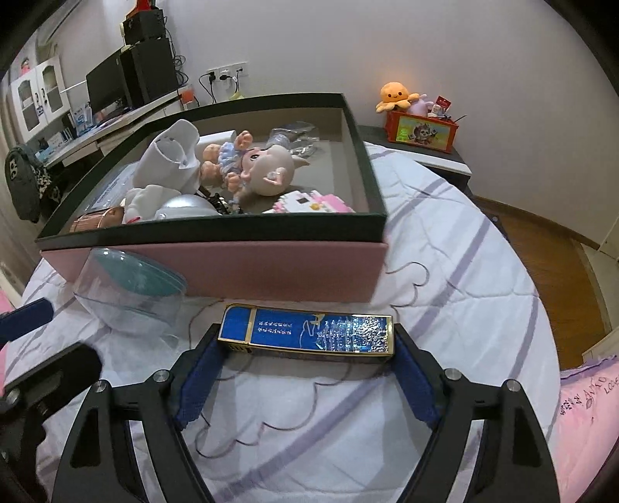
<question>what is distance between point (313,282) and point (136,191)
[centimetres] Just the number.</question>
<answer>12.5</answer>
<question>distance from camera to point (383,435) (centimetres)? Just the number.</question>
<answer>8.2</answer>
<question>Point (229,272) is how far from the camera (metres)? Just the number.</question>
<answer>0.111</answer>
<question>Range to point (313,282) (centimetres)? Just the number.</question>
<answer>11.3</answer>
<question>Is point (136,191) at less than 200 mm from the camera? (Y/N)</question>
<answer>Y</answer>
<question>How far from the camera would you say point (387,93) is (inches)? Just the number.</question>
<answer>31.9</answer>
